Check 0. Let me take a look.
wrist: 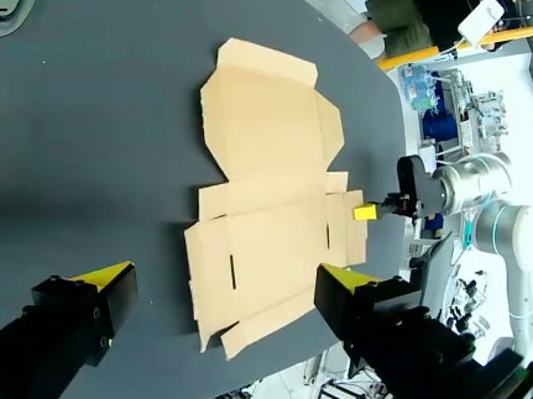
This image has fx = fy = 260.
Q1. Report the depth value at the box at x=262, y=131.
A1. 32.3 centimeters.

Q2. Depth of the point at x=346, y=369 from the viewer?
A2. 156.6 centimeters.

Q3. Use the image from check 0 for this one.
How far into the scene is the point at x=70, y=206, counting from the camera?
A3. 18.1 centimeters.

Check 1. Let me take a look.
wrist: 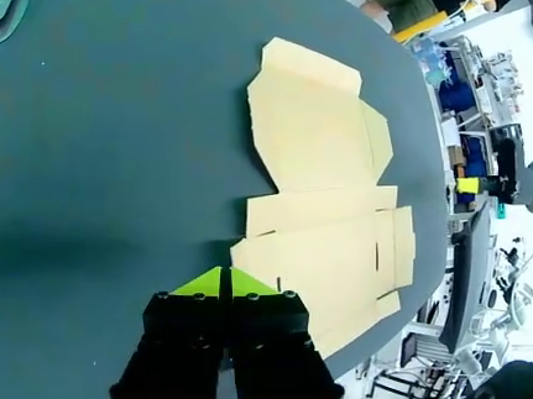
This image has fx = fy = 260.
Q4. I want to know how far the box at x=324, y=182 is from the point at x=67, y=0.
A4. 34.3 centimeters.

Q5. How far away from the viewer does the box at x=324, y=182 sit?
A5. 30.0 centimeters.

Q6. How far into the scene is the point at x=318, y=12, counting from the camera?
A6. 34.7 centimeters.

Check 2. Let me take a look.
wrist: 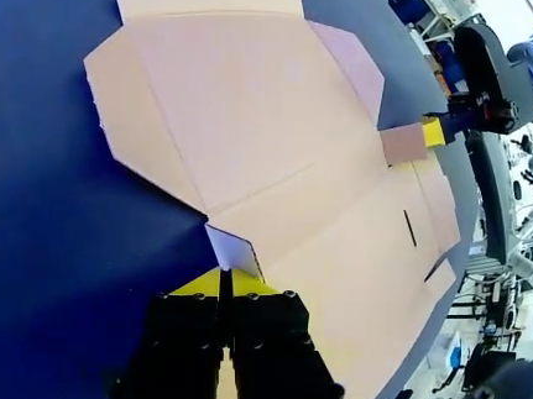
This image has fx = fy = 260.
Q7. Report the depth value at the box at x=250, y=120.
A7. 15.7 centimeters.

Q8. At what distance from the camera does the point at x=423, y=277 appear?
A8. 24.7 centimeters.

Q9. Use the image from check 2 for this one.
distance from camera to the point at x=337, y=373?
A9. 16.1 centimeters.

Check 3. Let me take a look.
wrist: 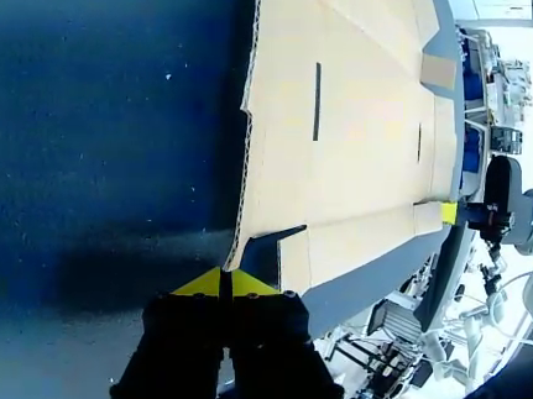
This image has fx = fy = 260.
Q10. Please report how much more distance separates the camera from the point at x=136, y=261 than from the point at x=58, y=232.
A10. 2.1 centimeters.

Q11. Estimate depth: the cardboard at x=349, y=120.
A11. 15.4 centimeters.

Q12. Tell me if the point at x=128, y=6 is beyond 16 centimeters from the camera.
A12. No.

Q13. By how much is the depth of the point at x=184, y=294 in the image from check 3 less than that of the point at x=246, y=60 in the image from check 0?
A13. 21.6 centimeters.

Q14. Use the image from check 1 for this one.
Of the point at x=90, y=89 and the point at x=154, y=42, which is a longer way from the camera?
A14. The point at x=154, y=42.

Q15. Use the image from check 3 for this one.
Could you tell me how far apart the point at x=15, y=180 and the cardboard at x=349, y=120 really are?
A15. 17.2 centimeters.

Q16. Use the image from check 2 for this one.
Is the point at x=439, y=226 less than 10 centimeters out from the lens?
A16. No.

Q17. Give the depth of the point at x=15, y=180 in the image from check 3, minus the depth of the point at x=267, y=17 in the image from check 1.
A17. -22.2 centimeters.

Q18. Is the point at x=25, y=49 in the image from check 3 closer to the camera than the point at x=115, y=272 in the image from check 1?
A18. Yes.

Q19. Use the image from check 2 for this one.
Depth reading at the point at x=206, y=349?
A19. 6.1 centimeters.

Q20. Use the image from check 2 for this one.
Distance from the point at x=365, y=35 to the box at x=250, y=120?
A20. 28.1 centimeters.

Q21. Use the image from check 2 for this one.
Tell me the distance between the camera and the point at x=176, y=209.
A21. 12.6 centimeters.

